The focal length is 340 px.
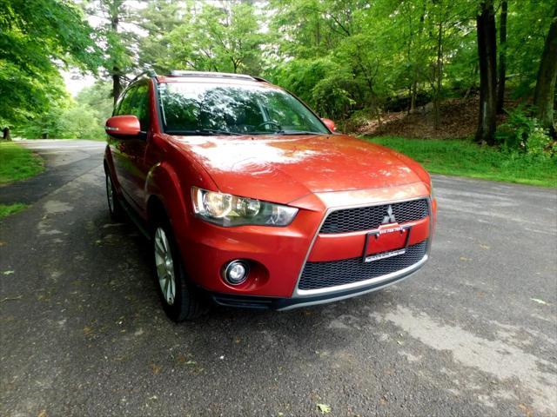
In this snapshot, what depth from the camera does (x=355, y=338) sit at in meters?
2.23

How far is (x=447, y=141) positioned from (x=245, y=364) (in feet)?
46.4

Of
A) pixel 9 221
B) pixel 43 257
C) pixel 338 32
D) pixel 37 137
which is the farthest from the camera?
pixel 37 137

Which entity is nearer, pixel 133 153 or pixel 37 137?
pixel 133 153

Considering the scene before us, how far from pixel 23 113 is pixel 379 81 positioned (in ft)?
58.2

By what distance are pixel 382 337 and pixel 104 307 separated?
2.02 metres

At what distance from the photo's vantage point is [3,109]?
30.4ft

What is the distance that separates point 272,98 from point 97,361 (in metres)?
2.70

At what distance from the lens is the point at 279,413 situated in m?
1.68

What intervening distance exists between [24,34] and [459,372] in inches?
382

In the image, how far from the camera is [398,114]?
66.4ft

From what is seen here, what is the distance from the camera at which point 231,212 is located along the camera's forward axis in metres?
1.82

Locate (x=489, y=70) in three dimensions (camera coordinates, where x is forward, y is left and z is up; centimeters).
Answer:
(1204, -754, 493)

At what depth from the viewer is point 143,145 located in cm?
283

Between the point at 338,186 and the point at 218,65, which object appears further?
the point at 218,65

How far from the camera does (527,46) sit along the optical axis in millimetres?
12734

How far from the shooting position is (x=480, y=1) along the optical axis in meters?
9.96

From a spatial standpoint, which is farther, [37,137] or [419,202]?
[37,137]

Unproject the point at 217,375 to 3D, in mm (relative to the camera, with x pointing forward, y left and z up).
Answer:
(1896, 345, -942)

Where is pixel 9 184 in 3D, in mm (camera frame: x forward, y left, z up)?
(6820, 5448, 484)

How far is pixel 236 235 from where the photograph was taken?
1.79 m

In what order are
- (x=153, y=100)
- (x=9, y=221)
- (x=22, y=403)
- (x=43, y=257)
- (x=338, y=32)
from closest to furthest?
(x=22, y=403), (x=153, y=100), (x=43, y=257), (x=9, y=221), (x=338, y=32)

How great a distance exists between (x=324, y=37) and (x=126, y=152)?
18.1 m
